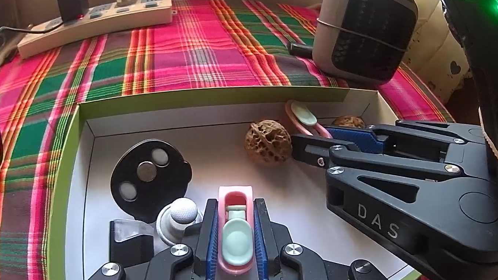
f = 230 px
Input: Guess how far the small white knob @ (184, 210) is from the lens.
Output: Maybe 9.4 cm.
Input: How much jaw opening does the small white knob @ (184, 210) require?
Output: Best guess: 1.2 cm.
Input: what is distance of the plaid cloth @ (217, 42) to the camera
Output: 24.9 cm or so.
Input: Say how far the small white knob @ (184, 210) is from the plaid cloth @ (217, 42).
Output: Close to 21.7 cm.
